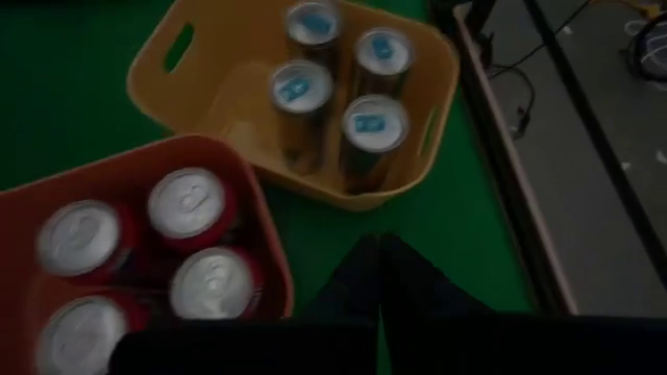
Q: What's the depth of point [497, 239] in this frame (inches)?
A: 15.3
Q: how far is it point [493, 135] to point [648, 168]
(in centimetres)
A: 148.6
